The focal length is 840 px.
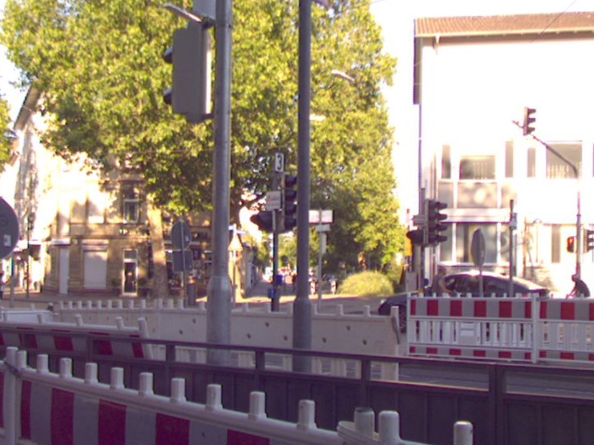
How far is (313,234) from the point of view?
5.01 metres

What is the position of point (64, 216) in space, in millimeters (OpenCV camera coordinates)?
(-15212, -366, 53959)

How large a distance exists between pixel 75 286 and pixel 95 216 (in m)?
4.52

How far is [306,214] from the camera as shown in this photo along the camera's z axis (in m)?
4.93

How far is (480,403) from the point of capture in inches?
393

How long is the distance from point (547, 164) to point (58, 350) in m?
37.9

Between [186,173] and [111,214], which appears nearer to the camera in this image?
[186,173]

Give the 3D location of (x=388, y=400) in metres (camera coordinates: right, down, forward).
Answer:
(1.07, 2.05, 9.94)

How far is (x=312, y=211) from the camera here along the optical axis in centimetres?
497

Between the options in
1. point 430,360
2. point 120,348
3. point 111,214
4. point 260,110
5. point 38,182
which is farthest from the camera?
point 38,182

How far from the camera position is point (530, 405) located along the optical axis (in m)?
9.71

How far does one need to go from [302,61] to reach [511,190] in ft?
115

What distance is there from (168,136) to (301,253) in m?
29.3

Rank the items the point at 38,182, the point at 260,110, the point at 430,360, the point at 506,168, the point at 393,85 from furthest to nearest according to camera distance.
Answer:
the point at 38,182 → the point at 393,85 → the point at 506,168 → the point at 260,110 → the point at 430,360

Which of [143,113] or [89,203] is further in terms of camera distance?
[89,203]

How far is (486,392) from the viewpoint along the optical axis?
11.0m

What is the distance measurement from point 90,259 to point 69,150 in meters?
19.5

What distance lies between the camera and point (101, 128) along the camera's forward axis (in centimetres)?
3786

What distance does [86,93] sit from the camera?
38.3 m

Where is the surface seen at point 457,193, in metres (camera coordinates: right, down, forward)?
(7.20, -1.23, 38.87)

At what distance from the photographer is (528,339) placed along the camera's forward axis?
46.2 feet

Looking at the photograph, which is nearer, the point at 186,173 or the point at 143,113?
the point at 143,113

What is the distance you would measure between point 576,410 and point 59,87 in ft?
107
